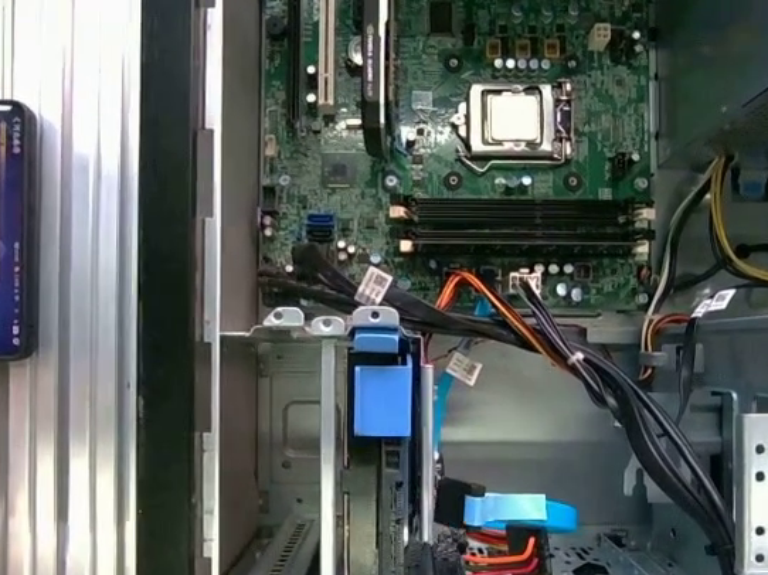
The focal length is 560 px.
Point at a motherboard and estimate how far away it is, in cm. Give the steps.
Location: (444, 135)
Opposite edges: (262, 156), (649, 156)
Apparent size = 649 - 262 = 387 px
Real size ≈ 24.3 cm
Depth = focal length * real size / apparent size = 560 * 24.3 / 387 = 35.2 cm
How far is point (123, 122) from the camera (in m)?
0.368
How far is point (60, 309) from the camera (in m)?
0.367
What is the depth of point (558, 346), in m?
0.294
